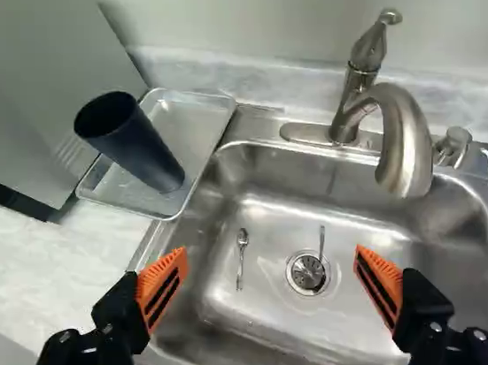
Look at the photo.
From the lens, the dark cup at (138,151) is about 30.4 cm away.
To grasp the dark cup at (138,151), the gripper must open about 7.8 cm.
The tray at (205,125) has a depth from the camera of 48.9 cm.
